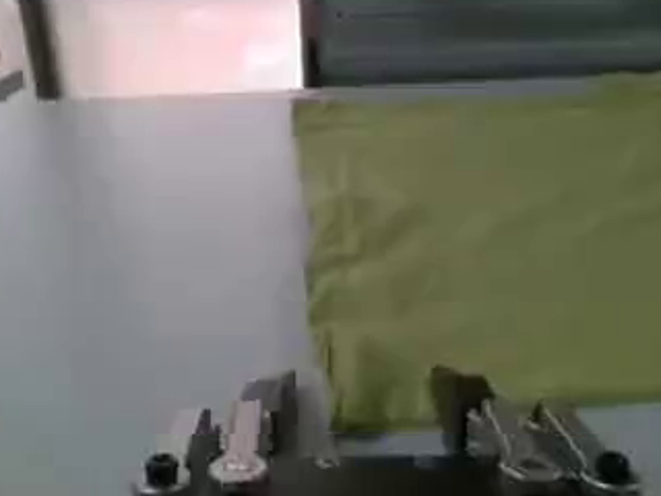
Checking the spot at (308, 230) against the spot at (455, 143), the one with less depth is the spot at (308, 230).
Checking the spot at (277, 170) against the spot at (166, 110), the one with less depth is the spot at (277, 170).
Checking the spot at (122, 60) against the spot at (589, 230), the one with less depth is the spot at (589, 230).
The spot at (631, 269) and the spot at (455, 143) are 20 cm apart.
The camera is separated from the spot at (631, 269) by 30 cm.
